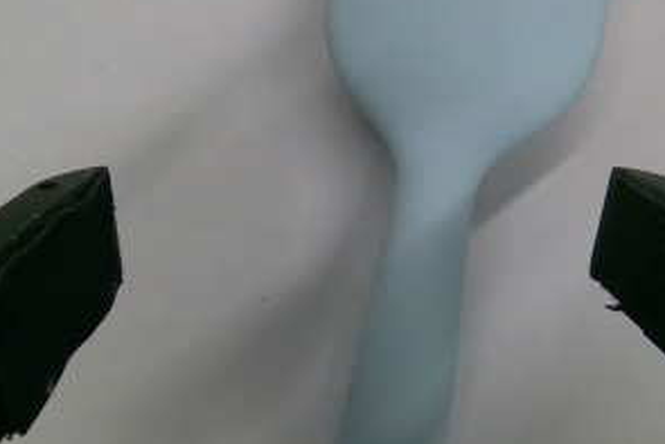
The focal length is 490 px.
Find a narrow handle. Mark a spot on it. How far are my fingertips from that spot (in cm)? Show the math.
Where the fingertips would meet: pixel (367, 193), depth ≈ 11.2 cm
Narrow handle: pixel (395, 422), depth ≈ 11.6 cm
Ahead = object depth − fingertip depth = 11.6 − 11.2 = 0.4 cm
Right of the fingertips ≈ 0.7 cm
Down from the fingertips ≈ 5.5 cm
Distance = √(ahead² + right² + down²) = √(0.4² + 0.7² + 5.5²) = 5.6 cm
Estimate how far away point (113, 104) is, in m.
0.163
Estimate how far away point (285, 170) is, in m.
0.156
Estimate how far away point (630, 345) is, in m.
0.144
